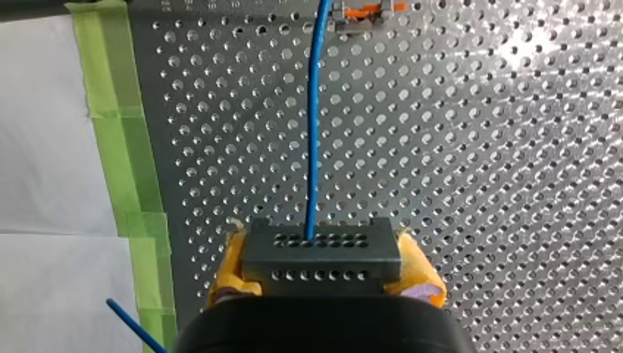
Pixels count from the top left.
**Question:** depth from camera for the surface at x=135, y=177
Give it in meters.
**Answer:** Around 0.424 meters

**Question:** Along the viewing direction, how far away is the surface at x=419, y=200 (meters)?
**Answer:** Around 0.416 meters

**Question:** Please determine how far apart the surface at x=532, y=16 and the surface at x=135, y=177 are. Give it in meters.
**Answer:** Around 0.377 meters

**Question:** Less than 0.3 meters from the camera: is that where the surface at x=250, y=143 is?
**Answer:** No

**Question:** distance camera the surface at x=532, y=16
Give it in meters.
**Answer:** Around 0.363 meters

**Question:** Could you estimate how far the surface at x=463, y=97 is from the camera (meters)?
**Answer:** Around 0.385 meters

